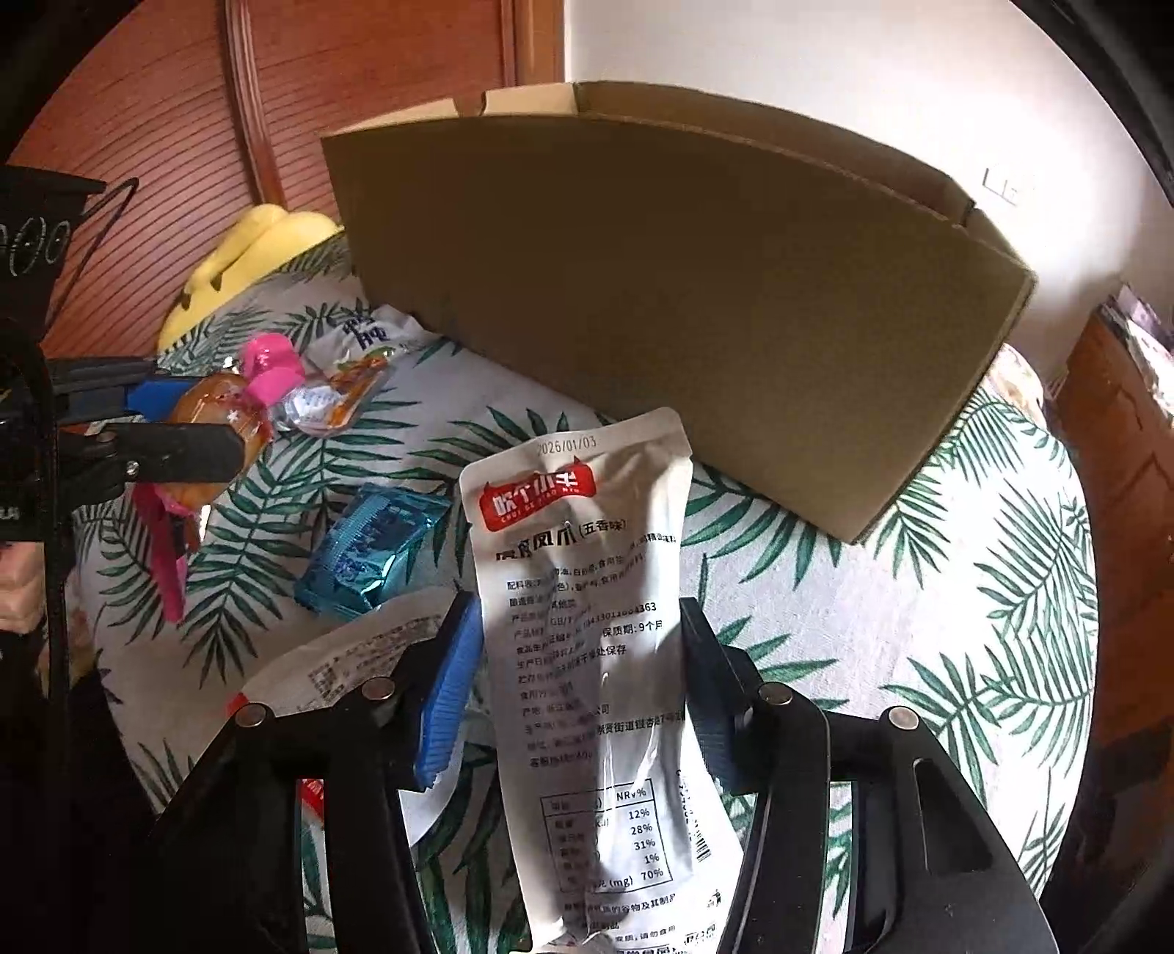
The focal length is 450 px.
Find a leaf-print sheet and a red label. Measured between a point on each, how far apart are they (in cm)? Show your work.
Leaf-print sheet: pixel (886, 601), depth ≈ 13.6 cm
Red label: pixel (507, 505), depth ≈ 13.3 cm
Difference in the image plane ≈ 14.2 cm
Depth difference = 13.6 − 13.3 = 0.3 cm
Distance = √(difference in the image plane² + depth difference²) = √(14.2² + 0.3²) = 14.2 cm
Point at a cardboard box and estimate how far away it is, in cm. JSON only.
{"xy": [764, 273], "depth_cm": 10.1}
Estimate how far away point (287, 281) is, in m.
0.30
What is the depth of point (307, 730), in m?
0.06
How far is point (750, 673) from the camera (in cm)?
8.1
